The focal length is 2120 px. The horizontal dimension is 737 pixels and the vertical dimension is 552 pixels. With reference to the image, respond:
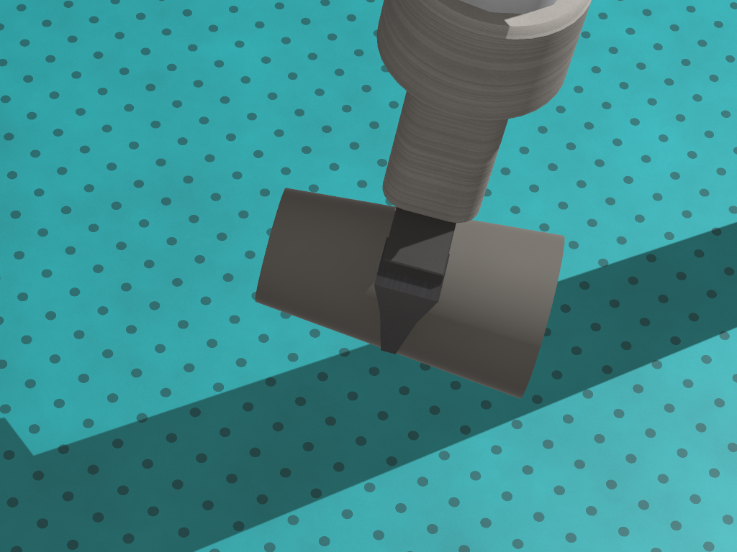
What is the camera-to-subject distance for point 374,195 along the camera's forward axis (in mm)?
1246

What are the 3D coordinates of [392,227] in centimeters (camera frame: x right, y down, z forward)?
(0.9, -1.7, 76.2)

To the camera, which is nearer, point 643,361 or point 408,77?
point 408,77

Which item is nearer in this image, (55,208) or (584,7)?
(584,7)

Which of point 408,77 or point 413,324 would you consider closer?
point 408,77

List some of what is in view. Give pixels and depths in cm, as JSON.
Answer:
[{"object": "cup", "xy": [471, 309], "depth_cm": 80.5}]

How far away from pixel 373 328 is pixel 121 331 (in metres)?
0.39

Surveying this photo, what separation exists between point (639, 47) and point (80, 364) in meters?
0.41

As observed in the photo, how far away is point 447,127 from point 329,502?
0.43 m

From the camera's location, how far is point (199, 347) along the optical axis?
46.30 inches

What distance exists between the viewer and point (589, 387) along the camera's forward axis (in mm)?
1179

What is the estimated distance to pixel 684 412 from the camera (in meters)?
1.17

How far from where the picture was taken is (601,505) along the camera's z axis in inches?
44.72

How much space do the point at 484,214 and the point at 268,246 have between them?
17.51 inches

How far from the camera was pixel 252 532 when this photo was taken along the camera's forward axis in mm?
1112

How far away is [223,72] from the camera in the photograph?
129.2 centimetres

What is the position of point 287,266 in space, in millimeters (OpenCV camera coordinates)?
(-31, -4, 812)

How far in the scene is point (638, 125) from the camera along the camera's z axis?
50.81 inches
